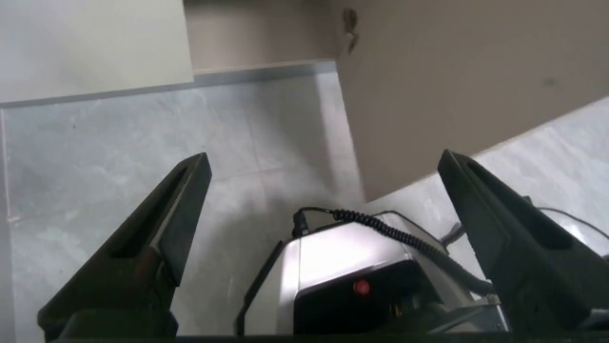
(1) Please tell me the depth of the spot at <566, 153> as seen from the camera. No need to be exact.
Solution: About 1.09 m
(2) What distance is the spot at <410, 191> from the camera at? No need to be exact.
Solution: About 0.92 m
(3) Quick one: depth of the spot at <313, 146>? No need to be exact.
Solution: About 0.89 m
